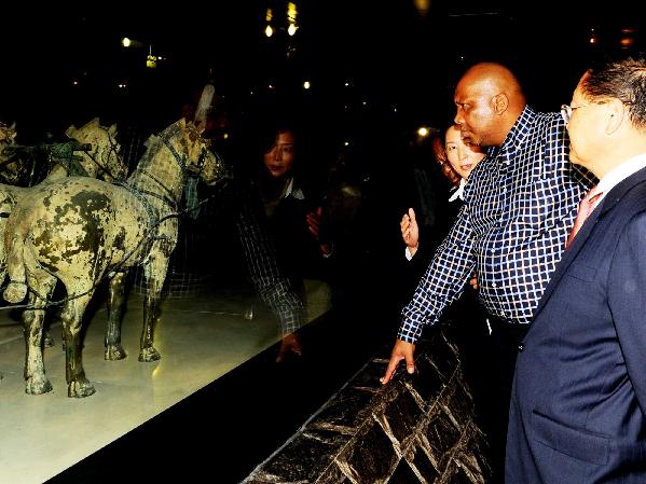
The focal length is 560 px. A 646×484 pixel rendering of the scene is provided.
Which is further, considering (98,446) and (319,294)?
(319,294)

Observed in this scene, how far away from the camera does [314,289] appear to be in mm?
5613

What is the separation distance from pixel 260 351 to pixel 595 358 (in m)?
3.41

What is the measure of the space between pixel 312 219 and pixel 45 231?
2151 millimetres

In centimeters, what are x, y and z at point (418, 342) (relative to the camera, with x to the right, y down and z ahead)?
(75, 79, 440)

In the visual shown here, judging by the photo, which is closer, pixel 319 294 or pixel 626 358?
pixel 626 358

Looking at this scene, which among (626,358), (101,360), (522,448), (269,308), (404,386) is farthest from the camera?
(269,308)

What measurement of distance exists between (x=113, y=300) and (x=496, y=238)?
2.94m

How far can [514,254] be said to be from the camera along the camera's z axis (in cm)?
251

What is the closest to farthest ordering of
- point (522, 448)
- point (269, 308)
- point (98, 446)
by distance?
1. point (522, 448)
2. point (98, 446)
3. point (269, 308)

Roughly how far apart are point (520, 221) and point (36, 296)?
2870 millimetres

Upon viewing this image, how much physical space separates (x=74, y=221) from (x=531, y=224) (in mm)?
2447

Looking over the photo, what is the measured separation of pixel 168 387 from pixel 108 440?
0.79 meters

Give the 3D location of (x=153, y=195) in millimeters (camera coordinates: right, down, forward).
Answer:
(-1170, -320, 3872)

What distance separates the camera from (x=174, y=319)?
211 inches

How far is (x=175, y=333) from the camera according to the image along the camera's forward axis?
4.98 meters

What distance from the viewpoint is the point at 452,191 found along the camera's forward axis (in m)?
4.22

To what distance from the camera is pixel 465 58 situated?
7.64 meters

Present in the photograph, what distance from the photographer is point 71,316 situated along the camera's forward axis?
352 centimetres

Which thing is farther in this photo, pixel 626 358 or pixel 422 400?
pixel 422 400

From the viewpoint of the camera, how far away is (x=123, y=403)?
3.55 m

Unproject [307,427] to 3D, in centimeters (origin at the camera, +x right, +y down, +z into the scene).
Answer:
(-8, 99, 300)

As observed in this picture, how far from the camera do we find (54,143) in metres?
3.39
